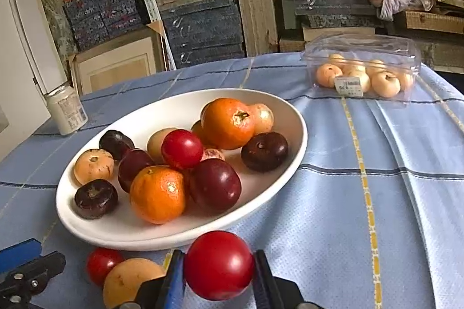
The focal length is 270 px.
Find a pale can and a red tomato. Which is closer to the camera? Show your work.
Pale can: at (66, 110), depth ≈ 44.1 cm
Red tomato: at (218, 265), depth ≈ 10.6 cm
Depths: 10.6 < 44.1
Closer: red tomato
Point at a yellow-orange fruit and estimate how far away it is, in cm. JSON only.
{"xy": [129, 281], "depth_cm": 15.1}
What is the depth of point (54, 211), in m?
0.287
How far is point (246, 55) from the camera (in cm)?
125.5
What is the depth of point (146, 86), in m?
0.562
